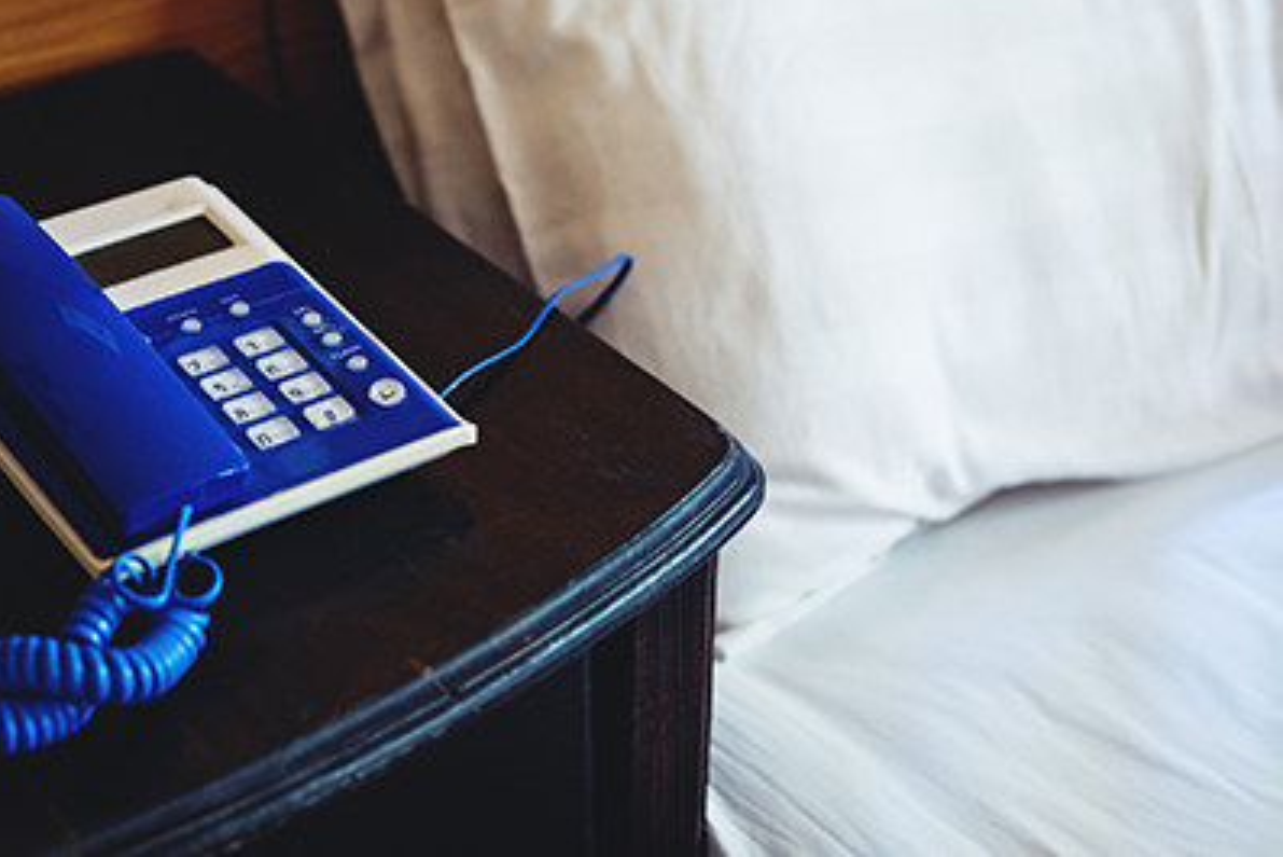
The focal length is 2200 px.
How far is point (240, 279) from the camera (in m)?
0.912
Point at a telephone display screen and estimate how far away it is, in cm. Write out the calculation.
Location: (153, 250)
Edge pixels: (82, 270), (221, 231)
Span in the image = sqrt((221 - 82)^2 + (270 - 231)^2) = 144 px
Physical span ≈ 6.1 cm
Distance from the camera = focal length * physical span / span in the image = 2200 * 6.1 / 144 = 93.2 cm
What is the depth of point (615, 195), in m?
1.028
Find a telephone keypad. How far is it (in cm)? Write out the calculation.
Location: (282, 370)
Edge pixels: (153, 334), (402, 402)
Span in the image = sqrt((402 - 153)^2 + (402 - 334)^2) = 258 px
Physical span ≈ 10.1 cm
Distance from the camera = focal length * physical span / span in the image = 2200 * 10.1 / 258 = 86.1 cm
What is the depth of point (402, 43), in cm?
112.9
